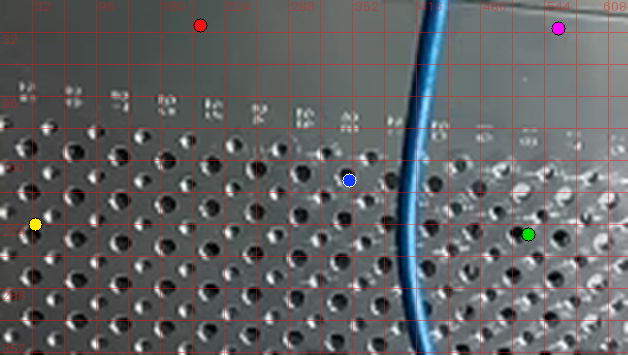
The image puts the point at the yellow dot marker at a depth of 48.1 centimeters.
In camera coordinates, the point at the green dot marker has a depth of 45.4 centimeters.
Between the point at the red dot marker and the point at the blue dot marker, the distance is 9.2 centimeters.
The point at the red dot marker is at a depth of 45.1 centimeters.
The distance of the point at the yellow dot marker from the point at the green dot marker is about 22.3 centimeters.
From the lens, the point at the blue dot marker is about 46.2 centimeters away.
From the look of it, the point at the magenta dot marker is 43.2 centimeters from the camera.
